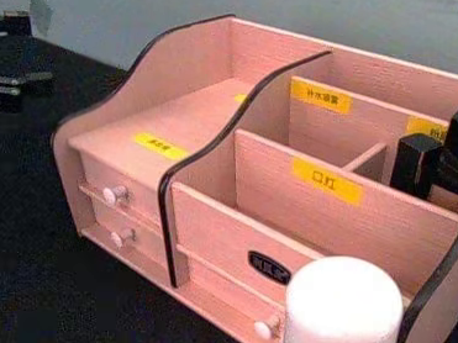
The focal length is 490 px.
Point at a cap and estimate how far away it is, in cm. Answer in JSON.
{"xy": [345, 305], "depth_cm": 14.0}
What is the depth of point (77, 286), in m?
0.34
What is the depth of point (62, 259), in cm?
36.5
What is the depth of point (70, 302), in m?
0.33
